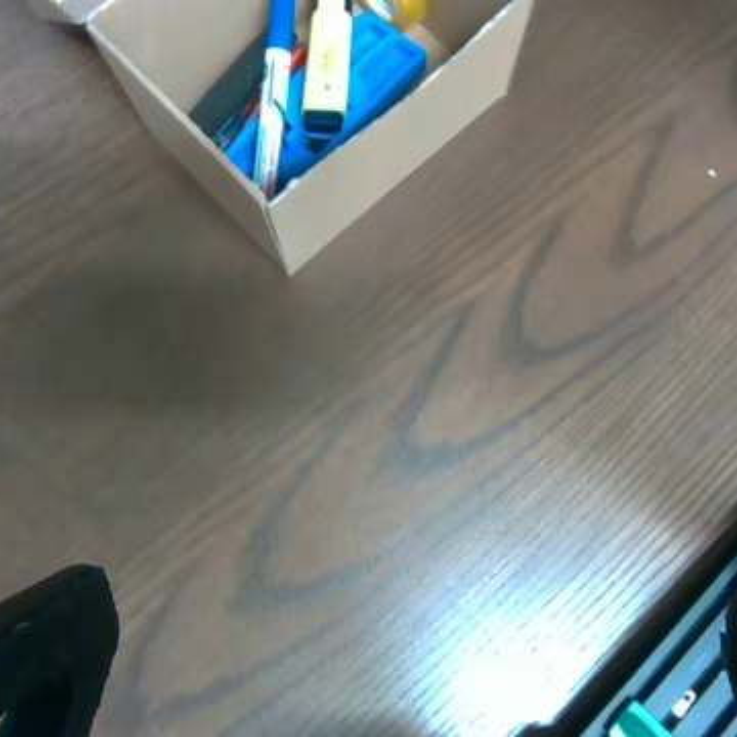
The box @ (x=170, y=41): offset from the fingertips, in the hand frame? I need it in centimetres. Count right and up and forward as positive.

(-13.9, 7.4, 34.9)

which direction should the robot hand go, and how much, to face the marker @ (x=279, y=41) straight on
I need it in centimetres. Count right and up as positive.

(-7.9, 7.4)

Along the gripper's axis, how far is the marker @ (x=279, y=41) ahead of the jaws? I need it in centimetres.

36.2

